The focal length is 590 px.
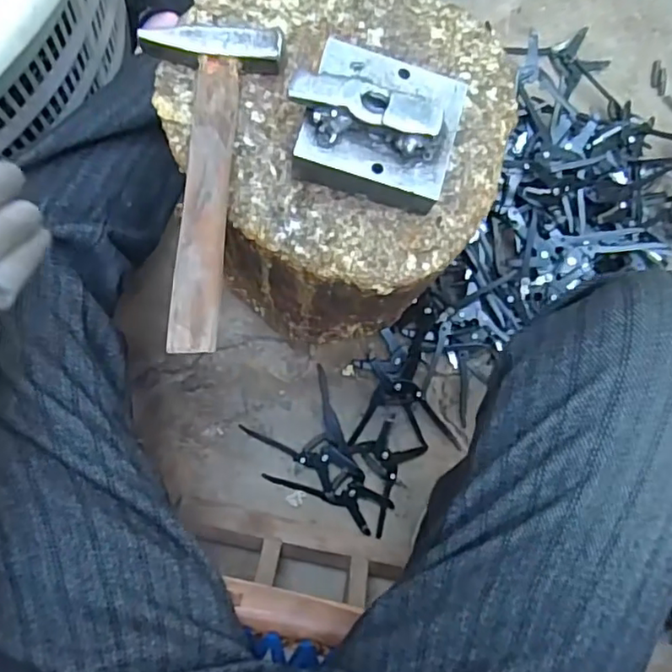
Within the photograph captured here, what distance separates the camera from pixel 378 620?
1.254 ft

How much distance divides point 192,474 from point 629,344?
1.711ft

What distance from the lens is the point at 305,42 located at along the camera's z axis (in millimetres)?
400

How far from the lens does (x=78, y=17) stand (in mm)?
484

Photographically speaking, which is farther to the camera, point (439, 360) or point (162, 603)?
point (439, 360)

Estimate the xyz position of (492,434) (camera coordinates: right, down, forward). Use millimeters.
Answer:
(94, 59, 355)

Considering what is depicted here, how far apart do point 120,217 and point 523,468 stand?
377mm

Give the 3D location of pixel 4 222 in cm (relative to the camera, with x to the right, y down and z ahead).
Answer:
(-15.8, -5.4, 28.2)

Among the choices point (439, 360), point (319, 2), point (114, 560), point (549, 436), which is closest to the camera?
point (549, 436)

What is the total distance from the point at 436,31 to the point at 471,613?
1.244 feet

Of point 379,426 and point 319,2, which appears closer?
point 319,2

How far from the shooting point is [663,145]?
74.8cm

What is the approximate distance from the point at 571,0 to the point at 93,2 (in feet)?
1.987

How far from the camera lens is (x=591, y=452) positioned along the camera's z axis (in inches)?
12.33

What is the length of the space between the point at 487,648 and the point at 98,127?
0.470 meters

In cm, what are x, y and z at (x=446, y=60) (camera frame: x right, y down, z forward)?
(7.7, -19.2, 40.8)

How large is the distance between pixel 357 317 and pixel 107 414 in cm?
23.4

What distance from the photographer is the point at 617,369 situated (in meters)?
0.312

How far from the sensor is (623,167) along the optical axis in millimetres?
702

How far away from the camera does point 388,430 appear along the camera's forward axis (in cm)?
68.5

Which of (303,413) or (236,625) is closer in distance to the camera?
(236,625)

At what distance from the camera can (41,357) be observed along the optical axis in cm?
37.9

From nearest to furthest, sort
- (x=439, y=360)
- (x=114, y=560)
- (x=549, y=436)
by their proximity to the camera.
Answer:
(x=549, y=436)
(x=114, y=560)
(x=439, y=360)
